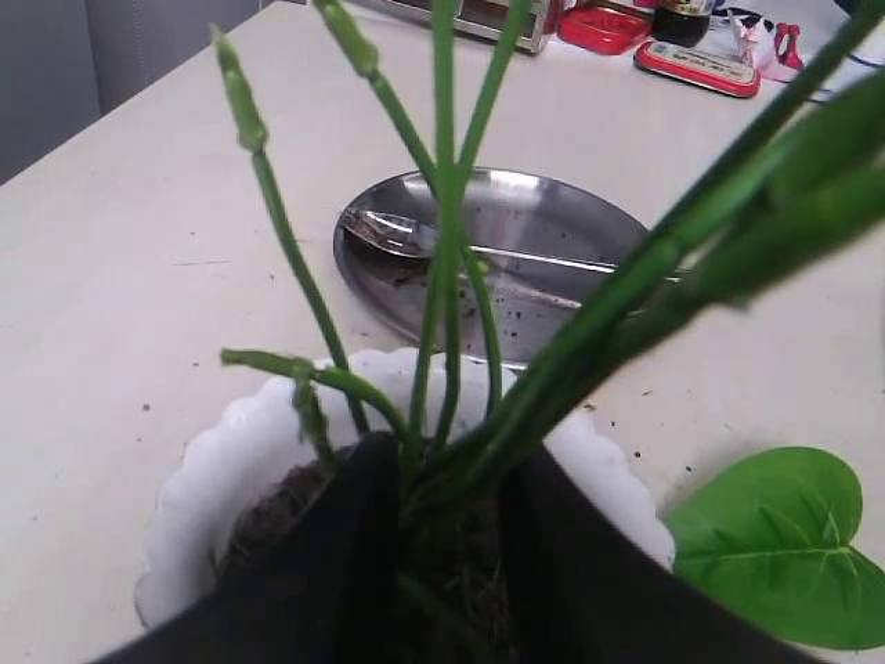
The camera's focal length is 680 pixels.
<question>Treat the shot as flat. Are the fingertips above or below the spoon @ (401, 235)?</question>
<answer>The fingertips appear below the spoon @ (401, 235) in the shot.</answer>
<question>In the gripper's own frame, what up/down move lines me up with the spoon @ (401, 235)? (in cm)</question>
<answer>The gripper should go 2.9 centimeters down.</answer>
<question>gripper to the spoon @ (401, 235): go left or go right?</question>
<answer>Should be left.</answer>
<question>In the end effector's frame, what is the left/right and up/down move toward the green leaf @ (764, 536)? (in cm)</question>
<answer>You'd move 12.3 centimeters right and 10.5 centimeters down.</answer>
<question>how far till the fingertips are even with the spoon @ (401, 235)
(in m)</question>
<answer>Looks like 0.273 meters.</answer>
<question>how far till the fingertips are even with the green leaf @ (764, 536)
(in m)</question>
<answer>Something like 0.115 meters.</answer>
